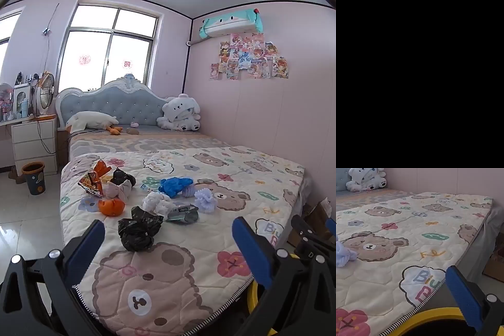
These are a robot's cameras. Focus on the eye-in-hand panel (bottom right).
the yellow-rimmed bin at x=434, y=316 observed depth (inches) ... 11.7
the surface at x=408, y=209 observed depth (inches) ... 40.1
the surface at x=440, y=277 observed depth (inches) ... 14.9
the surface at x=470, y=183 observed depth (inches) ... 56.8
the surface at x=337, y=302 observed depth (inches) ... 10.3
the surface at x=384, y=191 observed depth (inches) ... 76.1
